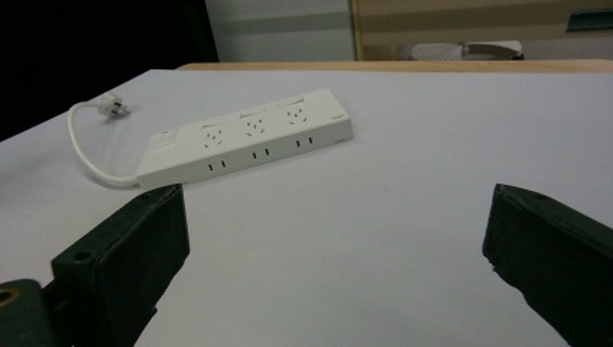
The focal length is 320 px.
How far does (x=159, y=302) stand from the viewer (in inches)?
7.96

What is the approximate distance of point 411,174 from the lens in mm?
257

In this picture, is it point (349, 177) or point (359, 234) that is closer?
point (359, 234)

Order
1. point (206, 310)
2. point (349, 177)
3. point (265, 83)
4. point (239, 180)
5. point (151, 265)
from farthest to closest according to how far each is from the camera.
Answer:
point (265, 83) > point (239, 180) > point (349, 177) > point (206, 310) > point (151, 265)

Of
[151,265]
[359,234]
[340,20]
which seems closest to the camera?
[151,265]

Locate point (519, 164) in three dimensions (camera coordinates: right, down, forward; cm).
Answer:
(16.5, -0.7, 24.2)

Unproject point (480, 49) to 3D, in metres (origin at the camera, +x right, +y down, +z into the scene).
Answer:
(0.940, -0.664, 1.679)

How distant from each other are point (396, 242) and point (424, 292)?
0.038 meters

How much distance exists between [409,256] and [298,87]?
319mm

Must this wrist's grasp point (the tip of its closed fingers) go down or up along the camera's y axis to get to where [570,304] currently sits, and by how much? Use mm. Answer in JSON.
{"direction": "down", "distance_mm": 22}

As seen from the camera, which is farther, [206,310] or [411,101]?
[411,101]

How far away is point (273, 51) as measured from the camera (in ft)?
5.741

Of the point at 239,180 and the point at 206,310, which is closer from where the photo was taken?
the point at 206,310

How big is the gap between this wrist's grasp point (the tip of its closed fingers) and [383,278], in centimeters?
10.1

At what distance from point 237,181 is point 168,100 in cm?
30.6

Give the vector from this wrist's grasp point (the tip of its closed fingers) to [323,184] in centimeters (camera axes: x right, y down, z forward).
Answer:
(0.6, 0.3, 15.5)

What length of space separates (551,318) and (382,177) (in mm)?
192

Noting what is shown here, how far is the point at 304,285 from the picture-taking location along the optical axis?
193 millimetres

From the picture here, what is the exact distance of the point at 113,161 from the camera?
38.1cm

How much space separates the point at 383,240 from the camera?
208 mm

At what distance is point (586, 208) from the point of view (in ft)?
0.647

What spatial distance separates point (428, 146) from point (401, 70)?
250 millimetres

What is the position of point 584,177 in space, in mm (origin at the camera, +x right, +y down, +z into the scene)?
(195, 3, 219)

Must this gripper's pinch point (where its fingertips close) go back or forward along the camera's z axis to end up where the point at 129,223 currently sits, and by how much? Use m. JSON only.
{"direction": "back", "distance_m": 0.043}

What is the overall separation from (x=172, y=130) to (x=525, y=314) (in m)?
0.348

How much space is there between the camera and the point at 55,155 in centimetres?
43.0

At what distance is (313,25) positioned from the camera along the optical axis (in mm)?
1560
